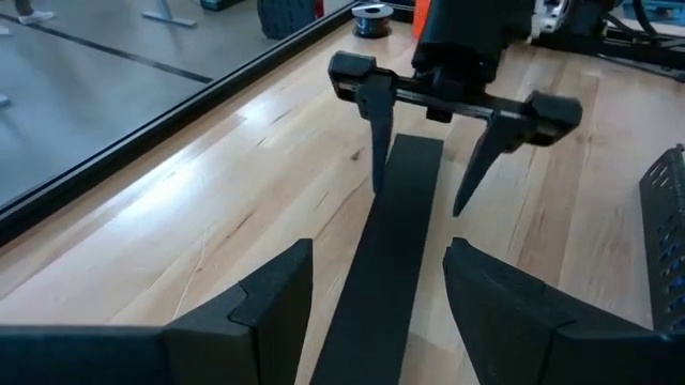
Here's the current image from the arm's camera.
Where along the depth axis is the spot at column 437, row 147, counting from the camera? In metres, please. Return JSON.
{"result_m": 0.368}
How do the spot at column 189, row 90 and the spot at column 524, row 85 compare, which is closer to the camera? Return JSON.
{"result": "spot at column 524, row 85"}
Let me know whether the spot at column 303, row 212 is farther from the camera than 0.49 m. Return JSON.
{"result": false}
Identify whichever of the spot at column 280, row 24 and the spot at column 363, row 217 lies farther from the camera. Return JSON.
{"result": "spot at column 280, row 24"}
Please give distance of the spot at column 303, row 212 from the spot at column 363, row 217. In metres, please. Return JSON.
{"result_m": 0.054}
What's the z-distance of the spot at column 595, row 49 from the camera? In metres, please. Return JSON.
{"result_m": 0.498}
